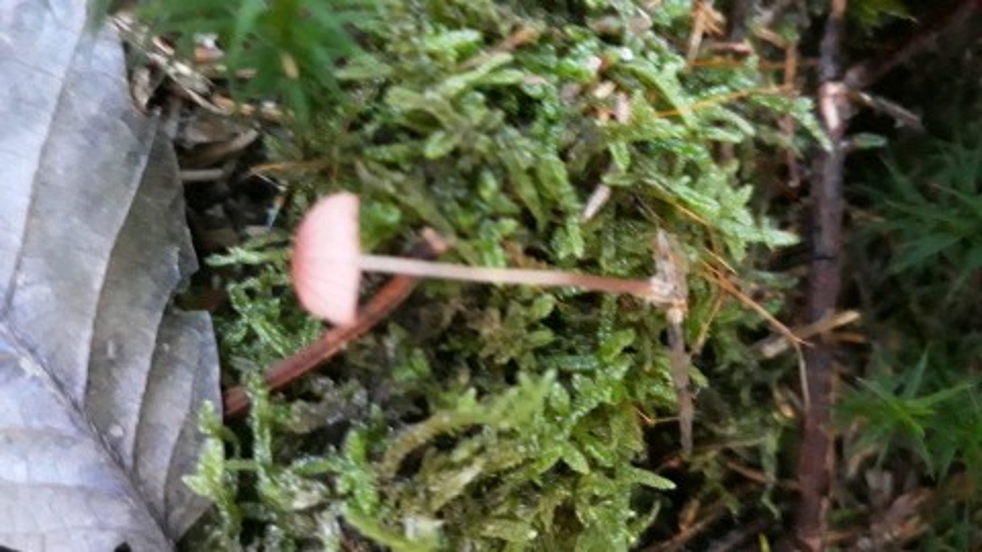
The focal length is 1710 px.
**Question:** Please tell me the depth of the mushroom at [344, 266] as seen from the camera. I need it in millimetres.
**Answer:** Approx. 185 mm

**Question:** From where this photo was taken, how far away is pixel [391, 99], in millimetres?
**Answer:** Approx. 188 mm

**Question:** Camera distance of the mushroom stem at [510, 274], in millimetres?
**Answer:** Approx. 189 mm

